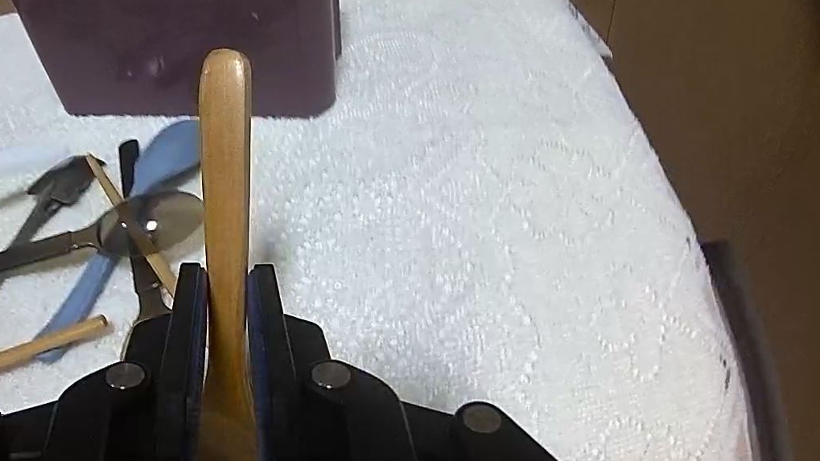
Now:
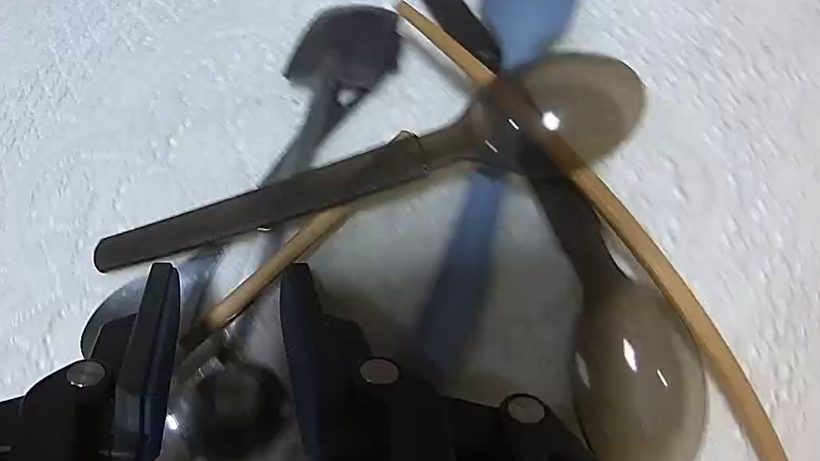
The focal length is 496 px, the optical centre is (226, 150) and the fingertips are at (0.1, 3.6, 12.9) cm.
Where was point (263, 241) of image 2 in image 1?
out of view
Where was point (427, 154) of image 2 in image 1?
[74, 238]
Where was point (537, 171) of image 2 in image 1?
[133, 254]
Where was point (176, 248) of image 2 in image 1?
out of view
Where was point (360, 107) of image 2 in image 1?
[59, 213]
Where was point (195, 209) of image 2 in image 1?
out of view
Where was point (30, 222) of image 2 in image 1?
out of view
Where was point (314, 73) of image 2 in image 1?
[40, 193]
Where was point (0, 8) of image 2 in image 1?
out of view
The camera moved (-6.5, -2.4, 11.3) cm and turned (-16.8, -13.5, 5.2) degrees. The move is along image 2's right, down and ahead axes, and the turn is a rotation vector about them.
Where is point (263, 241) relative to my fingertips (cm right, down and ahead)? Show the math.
Match in image 1: out of view, so can't triangulate
Depth by eye ≈ 13.6 cm
Right of the camera = (x - centre x) × depth / focal length = (263 - 226) × 13.6 / 496 = 1.0 cm
Down from the camera = (y - centre y) × depth / focal length = (241 - 150) × 13.6 / 496 = 2.5 cm
Offset = (right, down, depth) - fingertips = (1.0, 2.5, 13.6) - (0.1, 3.6, 12.9) = (0.9, -1.1, 0.7) cm
Between the fingers? maybe
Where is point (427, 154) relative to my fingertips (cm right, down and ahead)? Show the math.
Match in image 1: (74, 238)
Lens distortion: too large to triangulate
Depth by eye ≈ 11.9 cm
Right of the camera ≈ 5.1 cm
Down from the camera ≈ 0.1 cm
Offset = (right, down, depth) - fingertips = (5.1, 0.1, 11.9) - (0.1, 3.6, 12.9) = (5.0, -3.5, -1.0) cm
Between the fingers? no
